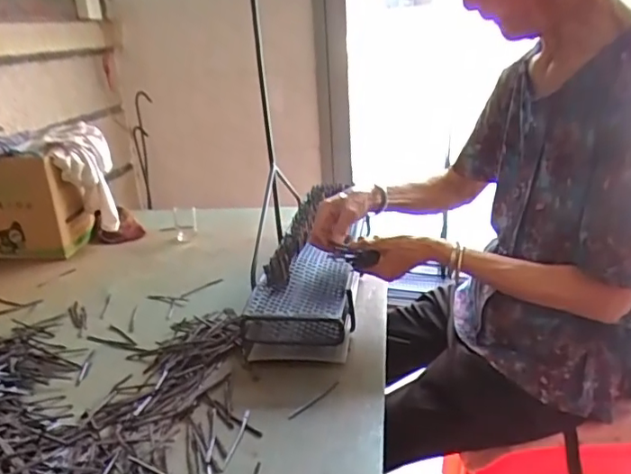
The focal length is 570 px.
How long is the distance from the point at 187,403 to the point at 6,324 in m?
0.466

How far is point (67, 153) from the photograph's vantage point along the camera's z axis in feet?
4.177

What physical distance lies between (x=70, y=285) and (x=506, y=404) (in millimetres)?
891

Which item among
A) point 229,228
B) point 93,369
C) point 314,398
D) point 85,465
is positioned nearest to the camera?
point 85,465

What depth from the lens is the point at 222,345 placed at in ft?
2.860

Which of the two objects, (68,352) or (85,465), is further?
(68,352)

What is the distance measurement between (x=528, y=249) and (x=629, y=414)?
0.305 m

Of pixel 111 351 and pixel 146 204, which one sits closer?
pixel 111 351

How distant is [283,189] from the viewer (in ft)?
4.729

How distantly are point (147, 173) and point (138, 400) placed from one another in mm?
1562

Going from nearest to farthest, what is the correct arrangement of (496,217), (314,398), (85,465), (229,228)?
(85,465)
(314,398)
(496,217)
(229,228)

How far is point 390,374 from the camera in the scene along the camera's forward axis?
115.9 cm

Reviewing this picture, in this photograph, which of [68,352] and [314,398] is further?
[68,352]

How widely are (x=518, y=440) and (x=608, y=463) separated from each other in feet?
0.557

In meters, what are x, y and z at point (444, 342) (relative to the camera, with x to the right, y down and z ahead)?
(0.250, 0.206, 1.110)

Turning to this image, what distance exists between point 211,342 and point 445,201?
0.530 meters

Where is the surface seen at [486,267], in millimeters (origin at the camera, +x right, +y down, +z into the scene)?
(238, 42, 796)

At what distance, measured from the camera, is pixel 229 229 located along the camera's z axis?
4.758 ft

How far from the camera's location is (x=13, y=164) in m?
1.247

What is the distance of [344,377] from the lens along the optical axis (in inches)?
31.40

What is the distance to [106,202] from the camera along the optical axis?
1.357m

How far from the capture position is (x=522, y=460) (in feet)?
2.928

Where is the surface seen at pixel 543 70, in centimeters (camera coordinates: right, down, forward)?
(34.7, -25.3, 87.5)
